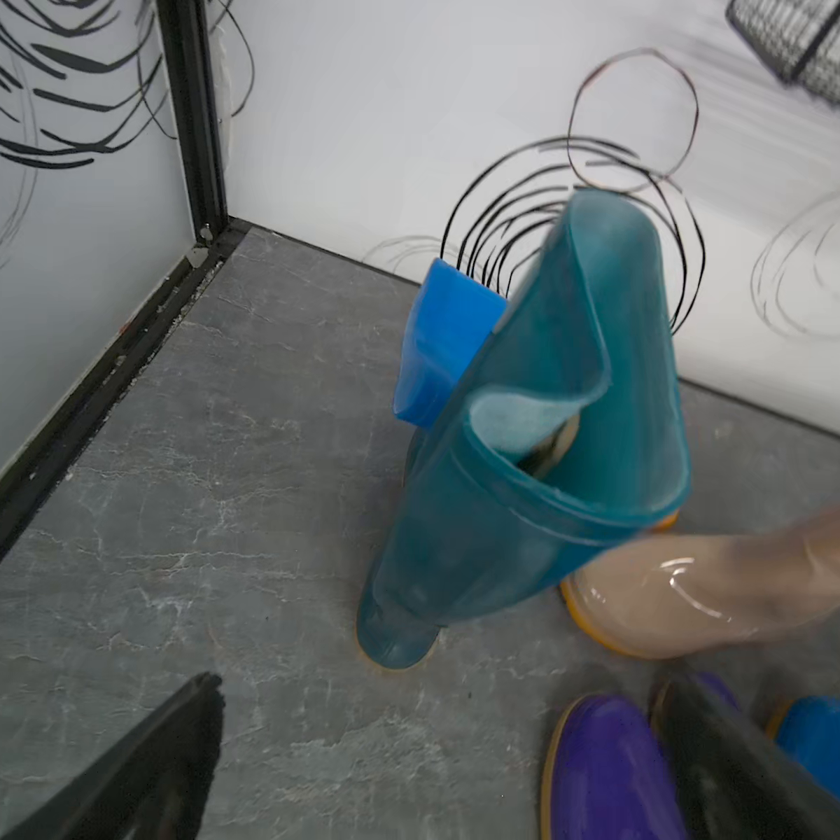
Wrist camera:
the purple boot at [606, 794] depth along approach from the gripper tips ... 96 millimetres.
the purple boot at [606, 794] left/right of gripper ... Right.
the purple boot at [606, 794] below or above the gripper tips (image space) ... Below.
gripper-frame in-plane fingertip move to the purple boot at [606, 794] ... Right: 97 millimetres / down: 226 millimetres.
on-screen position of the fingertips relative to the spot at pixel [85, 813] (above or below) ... Above.
